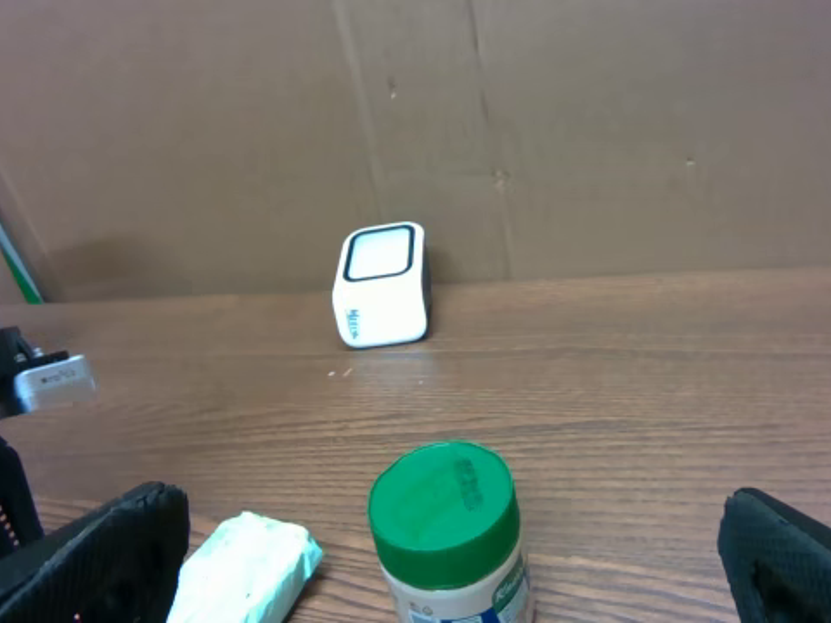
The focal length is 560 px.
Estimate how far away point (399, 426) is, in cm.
43.4
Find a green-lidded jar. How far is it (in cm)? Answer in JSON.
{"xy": [444, 500], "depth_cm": 24.1}
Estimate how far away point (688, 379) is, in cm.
42.1
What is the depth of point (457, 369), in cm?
49.2
